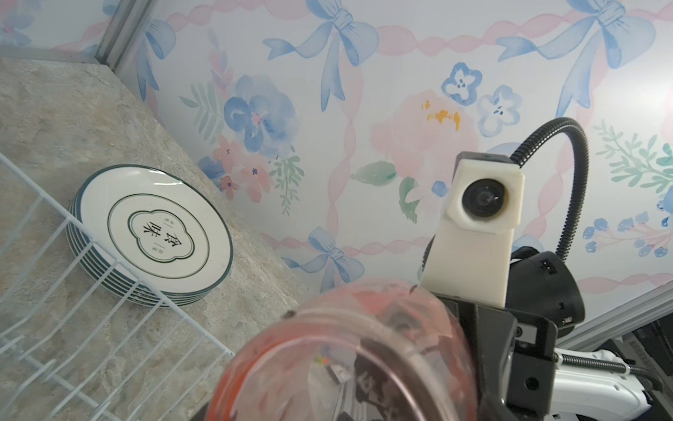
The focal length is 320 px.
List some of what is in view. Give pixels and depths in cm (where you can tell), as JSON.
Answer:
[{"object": "plates", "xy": [157, 232], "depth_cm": 44.7}, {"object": "pink tumbler", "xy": [340, 400]}]

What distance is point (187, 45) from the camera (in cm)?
64.2

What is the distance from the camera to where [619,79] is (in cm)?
49.2

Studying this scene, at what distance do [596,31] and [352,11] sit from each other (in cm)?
37.1

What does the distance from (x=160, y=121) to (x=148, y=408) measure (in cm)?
54.7

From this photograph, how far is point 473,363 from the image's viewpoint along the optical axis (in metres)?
0.127

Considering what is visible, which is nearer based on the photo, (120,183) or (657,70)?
(120,183)

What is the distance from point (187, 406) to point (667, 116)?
2.555 feet

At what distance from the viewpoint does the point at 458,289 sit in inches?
7.23

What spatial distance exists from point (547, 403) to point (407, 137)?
0.483 m

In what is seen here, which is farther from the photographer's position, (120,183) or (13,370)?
(120,183)

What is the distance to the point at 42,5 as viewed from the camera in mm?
519

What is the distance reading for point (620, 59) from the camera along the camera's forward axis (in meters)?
0.485

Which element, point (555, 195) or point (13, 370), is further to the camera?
point (555, 195)

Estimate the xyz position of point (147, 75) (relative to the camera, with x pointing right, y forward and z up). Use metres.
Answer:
(-0.381, 0.679, 0.252)

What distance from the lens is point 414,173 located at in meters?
0.613

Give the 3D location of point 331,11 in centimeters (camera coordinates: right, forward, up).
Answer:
(-0.7, 56.8, 31.3)

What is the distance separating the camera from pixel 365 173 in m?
0.635
